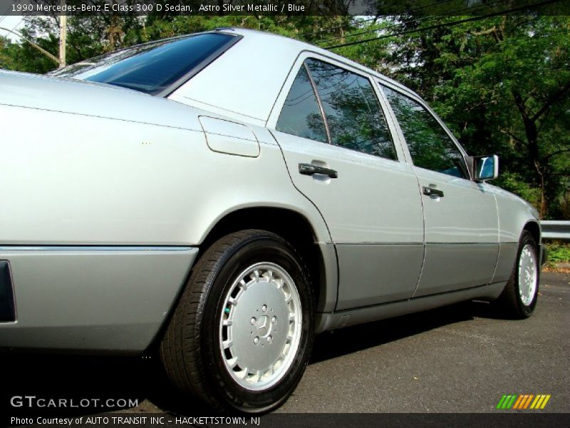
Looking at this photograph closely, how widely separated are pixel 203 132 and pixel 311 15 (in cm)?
2438

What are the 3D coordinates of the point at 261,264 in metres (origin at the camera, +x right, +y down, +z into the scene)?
(-0.10, 0.21, 2.28)

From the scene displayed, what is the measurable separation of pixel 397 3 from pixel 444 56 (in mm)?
4149

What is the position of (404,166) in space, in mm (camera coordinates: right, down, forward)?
(726, -288, 3293)

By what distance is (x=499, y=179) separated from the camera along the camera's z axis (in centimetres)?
1691

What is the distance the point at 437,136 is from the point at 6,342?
3.22 meters

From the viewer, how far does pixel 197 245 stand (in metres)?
2.02

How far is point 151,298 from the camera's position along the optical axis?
1910mm

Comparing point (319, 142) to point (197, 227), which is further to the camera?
point (319, 142)

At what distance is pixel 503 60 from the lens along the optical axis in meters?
14.1

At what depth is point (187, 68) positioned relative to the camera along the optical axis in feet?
7.79

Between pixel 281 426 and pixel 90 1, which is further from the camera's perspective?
pixel 90 1

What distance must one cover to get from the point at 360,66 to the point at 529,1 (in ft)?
47.2

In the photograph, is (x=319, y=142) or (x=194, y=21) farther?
(x=194, y=21)

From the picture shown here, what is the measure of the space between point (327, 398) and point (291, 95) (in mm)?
1470

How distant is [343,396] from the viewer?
2619 mm

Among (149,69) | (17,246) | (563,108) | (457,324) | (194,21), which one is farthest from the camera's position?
(194,21)

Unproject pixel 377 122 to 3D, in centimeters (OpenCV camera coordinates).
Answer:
(57, -56, 333)

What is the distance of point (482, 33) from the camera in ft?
52.7

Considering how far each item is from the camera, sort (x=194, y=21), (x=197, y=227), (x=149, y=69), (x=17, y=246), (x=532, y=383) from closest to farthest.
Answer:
(x=17, y=246)
(x=197, y=227)
(x=149, y=69)
(x=532, y=383)
(x=194, y=21)

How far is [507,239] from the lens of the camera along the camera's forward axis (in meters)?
4.38

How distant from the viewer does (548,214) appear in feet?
51.0

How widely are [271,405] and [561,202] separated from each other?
48.0ft
